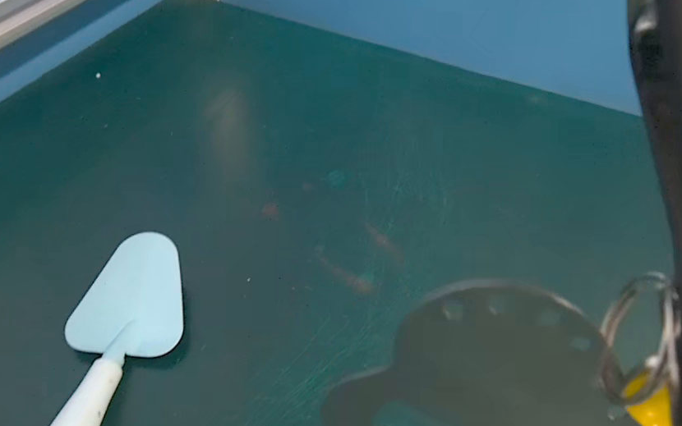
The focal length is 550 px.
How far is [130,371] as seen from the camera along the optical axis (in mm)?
351

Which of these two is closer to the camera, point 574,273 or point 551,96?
point 574,273

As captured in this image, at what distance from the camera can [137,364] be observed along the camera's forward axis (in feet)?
1.166

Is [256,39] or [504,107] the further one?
[256,39]

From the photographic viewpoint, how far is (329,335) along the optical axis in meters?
0.372

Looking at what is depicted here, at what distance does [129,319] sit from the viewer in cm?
36.9

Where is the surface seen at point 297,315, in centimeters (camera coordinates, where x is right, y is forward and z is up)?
(-2.9, 38.5, -7.0)

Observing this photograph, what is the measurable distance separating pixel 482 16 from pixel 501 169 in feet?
0.718

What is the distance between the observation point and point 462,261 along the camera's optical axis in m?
0.425

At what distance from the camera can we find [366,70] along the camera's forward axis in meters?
0.632

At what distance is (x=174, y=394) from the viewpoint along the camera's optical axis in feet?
1.113

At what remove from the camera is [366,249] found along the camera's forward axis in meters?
0.433

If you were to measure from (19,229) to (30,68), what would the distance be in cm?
20.4

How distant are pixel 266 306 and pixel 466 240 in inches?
6.59

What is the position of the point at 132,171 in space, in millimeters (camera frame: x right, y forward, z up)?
(-171, 496, 26)

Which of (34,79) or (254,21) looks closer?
(34,79)

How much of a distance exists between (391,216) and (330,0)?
35.5 cm

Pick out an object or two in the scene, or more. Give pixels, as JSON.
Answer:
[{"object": "keys", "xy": [652, 395]}, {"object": "keyring", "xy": [492, 372]}]
